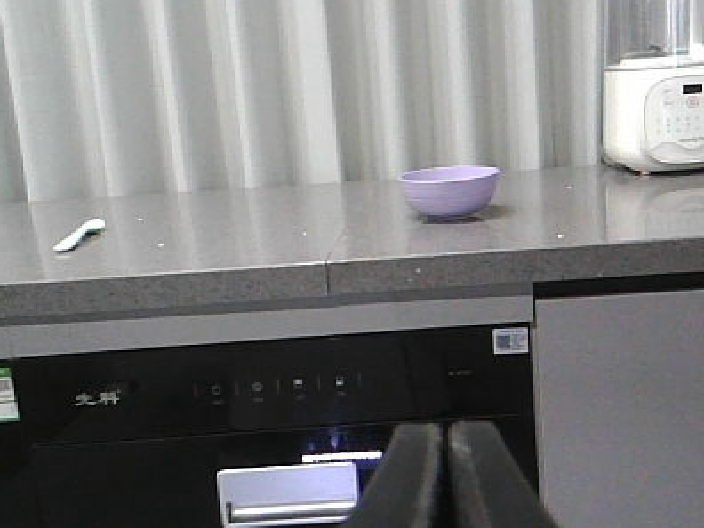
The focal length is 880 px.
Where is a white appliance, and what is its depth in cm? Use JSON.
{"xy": [671, 86], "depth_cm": 131.8}
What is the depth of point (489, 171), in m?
1.169
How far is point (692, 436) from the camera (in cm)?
100.7
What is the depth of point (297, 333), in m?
0.981
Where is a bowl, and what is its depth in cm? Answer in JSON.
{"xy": [454, 189], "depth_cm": 108.8}
